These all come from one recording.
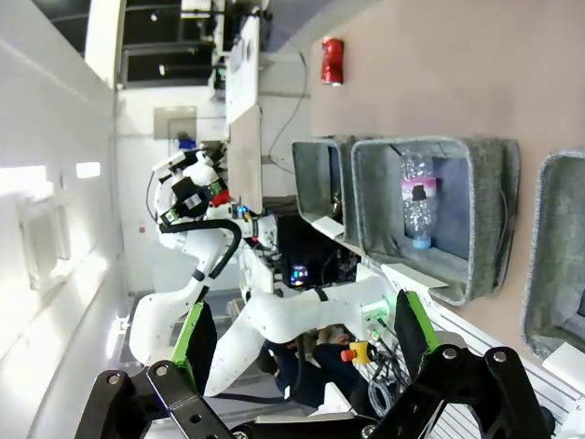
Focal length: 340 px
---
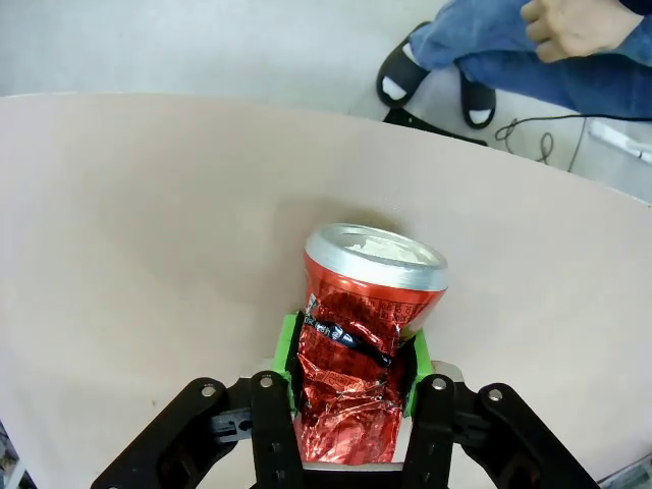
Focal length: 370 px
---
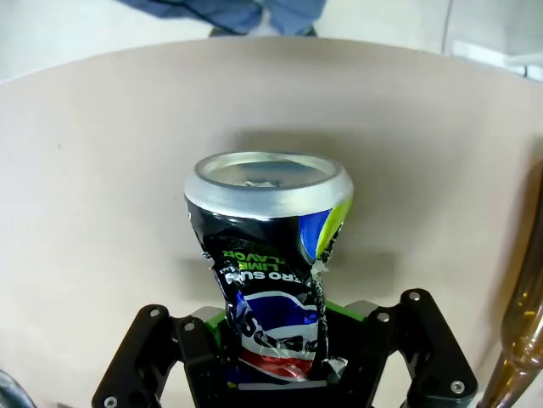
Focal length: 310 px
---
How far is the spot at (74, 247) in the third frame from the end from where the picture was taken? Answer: I'd say 3.081 m.
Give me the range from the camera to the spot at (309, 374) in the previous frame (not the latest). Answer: That's 0.121 m.
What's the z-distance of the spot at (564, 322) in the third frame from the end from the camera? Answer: Its depth is about 0.302 m.
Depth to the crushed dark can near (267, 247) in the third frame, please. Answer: Somewhere near 0.090 m.
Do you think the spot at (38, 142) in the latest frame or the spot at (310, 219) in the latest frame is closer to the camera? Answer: The spot at (310, 219) in the latest frame is the nearer one.
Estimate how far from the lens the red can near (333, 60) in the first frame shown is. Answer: The red can near (333, 60) in the first frame shown sits about 0.798 m away.
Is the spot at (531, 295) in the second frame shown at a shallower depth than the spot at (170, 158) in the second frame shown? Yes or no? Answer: No.
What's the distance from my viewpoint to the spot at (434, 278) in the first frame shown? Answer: The camera is 0.507 m from the spot at (434, 278) in the first frame shown.
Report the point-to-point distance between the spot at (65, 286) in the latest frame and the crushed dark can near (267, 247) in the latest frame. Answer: Around 0.158 m.
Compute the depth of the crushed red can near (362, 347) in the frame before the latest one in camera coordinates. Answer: I'd say 0.118 m.
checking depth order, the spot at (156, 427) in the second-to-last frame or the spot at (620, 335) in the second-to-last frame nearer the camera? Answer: The spot at (156, 427) in the second-to-last frame is nearer the lens.
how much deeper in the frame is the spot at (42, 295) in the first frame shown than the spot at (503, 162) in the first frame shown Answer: Just about 1.790 m.
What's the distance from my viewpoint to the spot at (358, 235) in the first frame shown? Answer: About 0.711 m from the camera.
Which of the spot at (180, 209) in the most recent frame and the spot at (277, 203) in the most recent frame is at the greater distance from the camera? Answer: The spot at (180, 209) in the most recent frame, it's more distant.
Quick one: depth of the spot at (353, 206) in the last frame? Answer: Somewhere near 0.136 m.
